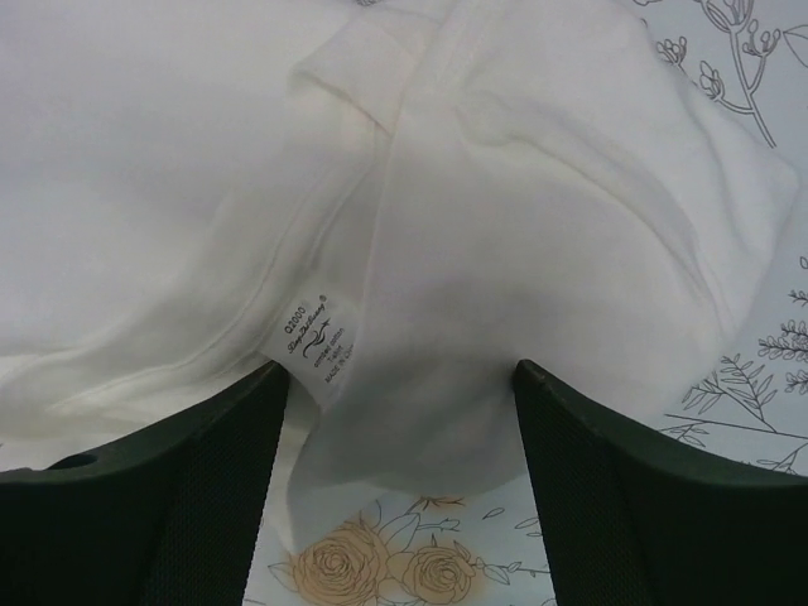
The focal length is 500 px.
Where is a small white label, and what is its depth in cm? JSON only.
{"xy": [309, 341], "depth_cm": 14.9}
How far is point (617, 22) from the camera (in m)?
0.153
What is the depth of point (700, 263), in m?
0.154
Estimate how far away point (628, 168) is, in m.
0.150
